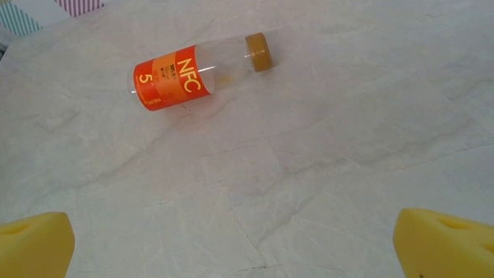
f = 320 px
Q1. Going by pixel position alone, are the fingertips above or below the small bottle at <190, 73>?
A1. Below

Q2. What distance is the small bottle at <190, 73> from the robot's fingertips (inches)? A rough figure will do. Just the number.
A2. 10

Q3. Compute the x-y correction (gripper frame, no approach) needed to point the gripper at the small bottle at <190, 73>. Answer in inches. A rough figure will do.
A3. left 2, then down 2

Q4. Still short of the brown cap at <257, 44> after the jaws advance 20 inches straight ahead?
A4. No

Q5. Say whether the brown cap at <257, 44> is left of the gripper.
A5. No

